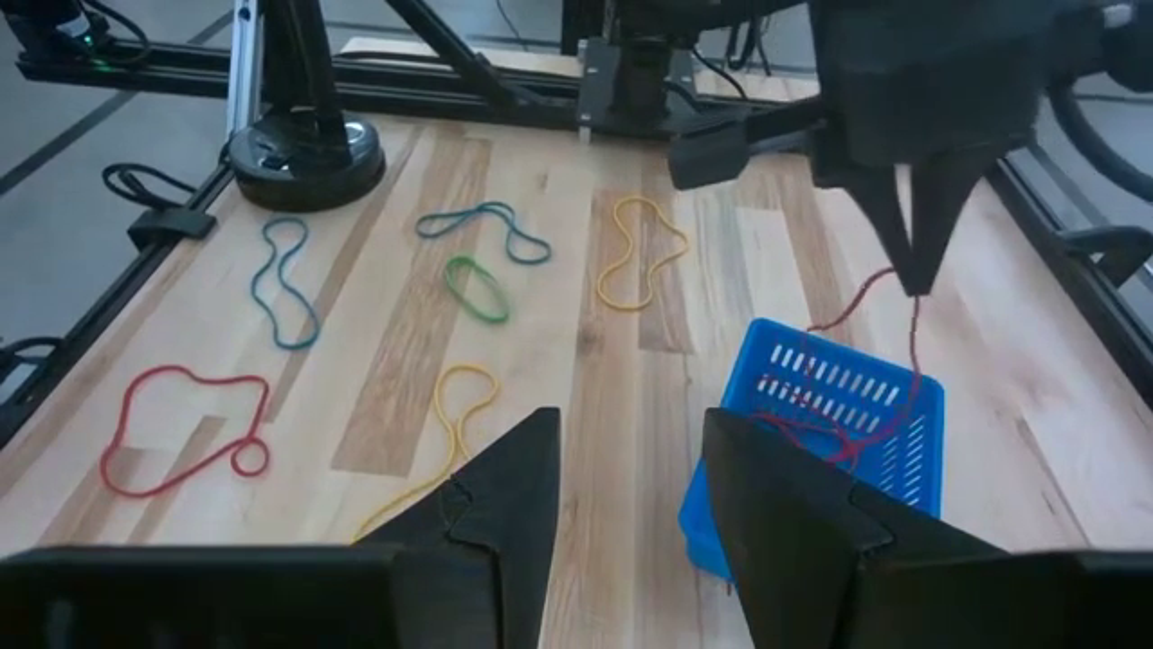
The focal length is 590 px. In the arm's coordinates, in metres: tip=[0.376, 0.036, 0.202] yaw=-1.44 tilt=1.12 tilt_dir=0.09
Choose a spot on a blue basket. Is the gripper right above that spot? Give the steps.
Blue basket: at (854, 384)
Spot straight below the gripper: below the picture
Gap right in the picture ≈ 0.172 m
Gap up in the picture ≈ 0.157 m
Picture right, in the arm's axes = (cos(yaw), sin(yaw)) = (cos(-1.44), sin(-1.44)) = (0.130, -0.991)
Picture up, in the arm's axes = (-sin(yaw), cos(yaw)) = (0.991, 0.130)
Move = gap right · picture right + gap up · picture up = 0.172 · (0.130, -0.991) + 0.157 · (0.991, 0.130) = (0.178, -0.150) m
New position = tip + move = (0.376, 0.036) + (0.178, -0.150) = (0.554, -0.114) m
Length of the move = √(0.178² + (-0.150)²) = 0.233 m
Lined up (within 0.02 m)? 0.233 ≥ 0.02, so no
